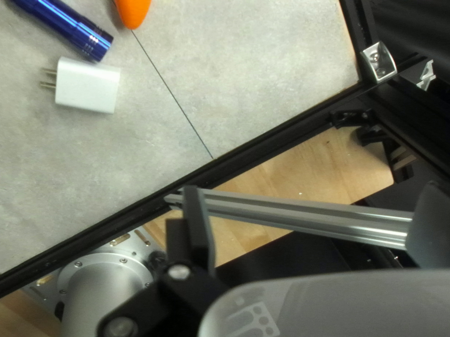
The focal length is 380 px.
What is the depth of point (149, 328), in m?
0.096
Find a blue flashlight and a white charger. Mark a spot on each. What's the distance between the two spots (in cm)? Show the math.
Blue flashlight: pixel (66, 17), depth: about 30.0 cm
White charger: pixel (85, 86), depth: about 32.5 cm
Offset in the image plane: about 4.9 cm
Depth offset = 32.5 - 30.0 = 2.5 cm
Distance = sqrt(offset in the image plane^2 + depth offset^2) = sqrt(4.9^2 + 2.5^2) = 5.5 cm
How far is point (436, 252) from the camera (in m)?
0.139
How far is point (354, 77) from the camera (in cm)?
36.4
